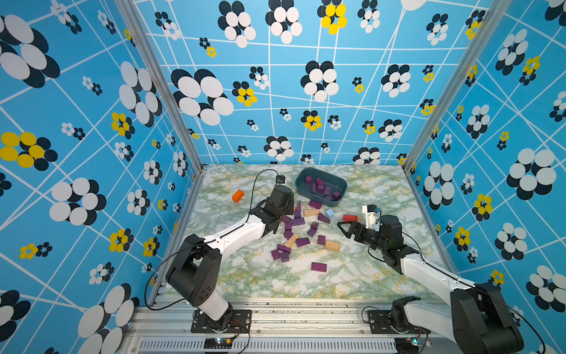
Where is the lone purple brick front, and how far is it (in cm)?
(314, 266), 87.1 cm
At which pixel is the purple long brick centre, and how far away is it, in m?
(302, 242), 0.943 m
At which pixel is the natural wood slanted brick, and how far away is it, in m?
(290, 242), 0.934 m
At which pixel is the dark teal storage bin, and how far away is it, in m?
(327, 189), 1.109 m
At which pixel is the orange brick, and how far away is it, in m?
(237, 197), 1.069 m
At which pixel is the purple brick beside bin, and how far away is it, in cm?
(311, 203), 106.0 cm
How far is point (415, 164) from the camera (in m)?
1.192
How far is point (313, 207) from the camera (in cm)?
105.1
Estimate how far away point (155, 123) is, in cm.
88.3
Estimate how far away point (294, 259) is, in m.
0.901
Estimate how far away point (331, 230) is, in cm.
98.1
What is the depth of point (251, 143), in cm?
115.9
